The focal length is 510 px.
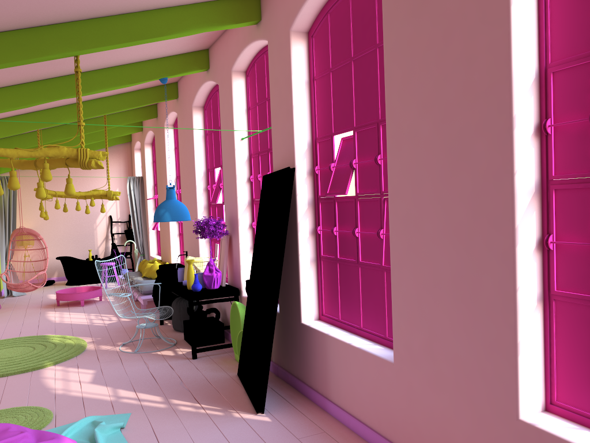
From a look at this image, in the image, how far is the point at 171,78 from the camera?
28.6 feet

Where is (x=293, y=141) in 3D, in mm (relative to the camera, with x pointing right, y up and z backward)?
(-14, 828, -4939)

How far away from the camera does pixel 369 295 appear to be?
428cm

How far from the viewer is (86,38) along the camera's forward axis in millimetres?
4752

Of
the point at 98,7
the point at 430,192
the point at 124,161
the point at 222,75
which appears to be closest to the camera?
the point at 430,192

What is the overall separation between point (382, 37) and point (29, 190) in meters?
12.5

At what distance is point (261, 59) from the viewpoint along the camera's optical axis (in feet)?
20.0

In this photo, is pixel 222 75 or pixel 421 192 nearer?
pixel 421 192

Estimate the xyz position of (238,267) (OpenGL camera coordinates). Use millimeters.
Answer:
(-740, -520, -6662)

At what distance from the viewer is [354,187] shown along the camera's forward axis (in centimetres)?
1192

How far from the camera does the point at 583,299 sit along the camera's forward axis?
253 cm

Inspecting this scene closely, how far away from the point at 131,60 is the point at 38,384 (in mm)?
4121

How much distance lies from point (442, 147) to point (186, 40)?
4.53 m

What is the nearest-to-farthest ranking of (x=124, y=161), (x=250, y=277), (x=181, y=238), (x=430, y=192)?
(x=430, y=192)
(x=250, y=277)
(x=181, y=238)
(x=124, y=161)

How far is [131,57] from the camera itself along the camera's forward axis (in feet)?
21.5

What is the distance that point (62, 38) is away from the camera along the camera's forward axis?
467 centimetres

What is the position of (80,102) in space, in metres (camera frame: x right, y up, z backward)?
(-2.04, 1.19, -4.87)

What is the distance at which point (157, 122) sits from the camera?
36.2 ft

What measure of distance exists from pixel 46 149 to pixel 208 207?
391 centimetres

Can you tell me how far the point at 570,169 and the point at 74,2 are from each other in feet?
13.1

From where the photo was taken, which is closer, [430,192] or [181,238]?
[430,192]

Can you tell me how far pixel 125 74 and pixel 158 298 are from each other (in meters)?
3.63

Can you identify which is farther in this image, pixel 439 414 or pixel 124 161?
pixel 124 161
